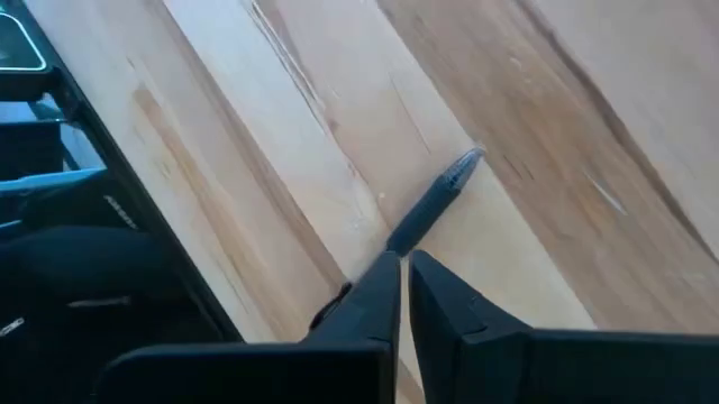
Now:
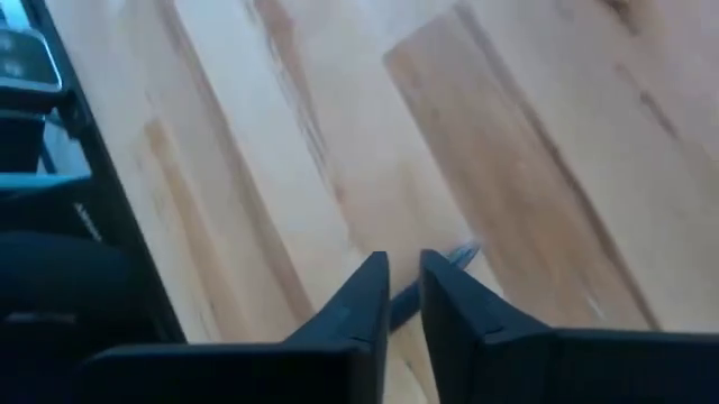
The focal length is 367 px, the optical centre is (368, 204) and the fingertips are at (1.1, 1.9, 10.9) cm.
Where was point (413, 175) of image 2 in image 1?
[403, 91]
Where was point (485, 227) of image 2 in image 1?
[485, 132]
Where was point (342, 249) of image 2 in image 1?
[344, 183]
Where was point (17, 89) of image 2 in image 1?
[2, 72]
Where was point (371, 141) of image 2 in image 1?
[356, 64]
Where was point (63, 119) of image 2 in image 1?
[60, 106]
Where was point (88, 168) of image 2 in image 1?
[99, 156]
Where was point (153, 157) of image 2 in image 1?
[149, 125]
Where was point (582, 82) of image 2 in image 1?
out of view
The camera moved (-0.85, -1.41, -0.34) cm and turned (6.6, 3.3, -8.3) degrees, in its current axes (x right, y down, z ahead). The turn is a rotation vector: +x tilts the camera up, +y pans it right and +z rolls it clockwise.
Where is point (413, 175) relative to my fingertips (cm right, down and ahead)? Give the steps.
Same point in image 1: (403, 91)
Lens distortion: small
Corrected for the turn = (403, 91) rotated by (-6.6, -3.3, 8.3) degrees = (394, 141)
Parallax in y = 141 - 175 = -34 px
Pixels from centre = 141 - 204 = -63 px
Depth = (focal length · move down - pixels from centre · move ahead) / parallax = (367 · (-1.41) - (-63) · (-0.34)) / (-34) = (-517.47 - 21.42) / (-34) = -538.89 / (-34) = 15.8 cm
Right of the camera = (x - centre x) · depth / focal length = (413 - 368) · 15.8 / 367 = 1.9 cm
Down from the camera = (y - centre y) · depth / focal length = (175 - 204) · 15.8 / 367 = -1.2 cm
From the fingertips = (right, down, depth) - fingertips = (1.9, -1.2, 15.8) - (1.1, 1.9, 10.9) = (0.8, -3.1, 4.9) cm
Between the fingers? no
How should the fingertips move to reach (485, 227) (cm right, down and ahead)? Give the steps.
Same point in image 1: (485, 132)
Lens distortion: small
Corrected for the turn = (485, 132) rotated by (-6.6, -3.3, 8.3) degrees = (467, 191)
Parallax in y = 191 - 227 = -36 px
Pixels from centre = 191 - 204 = -13 px
Depth = (focal length · move down - pixels from centre · move ahead) / parallax = (367 · (-1.41) - (-13) · (-0.34)) / (-36) = (-517.47 - 4.42) / (-36) = -521.89 / (-36) = 14.5 cm
Right of the camera = (x - centre x) · depth / focal length = (485 - 368) · 14.5 / 367 = 4.6 cm
Down from the camera = (y - centre y) · depth / focal length = (227 - 204) · 14.5 / 367 = 0.9 cm
From the fingertips = (right, down, depth) - fingertips = (4.6, 0.9, 14.5) - (1.1, 1.9, 10.9) = (3.5, -1.0, 3.6) cm
Between the fingers? no
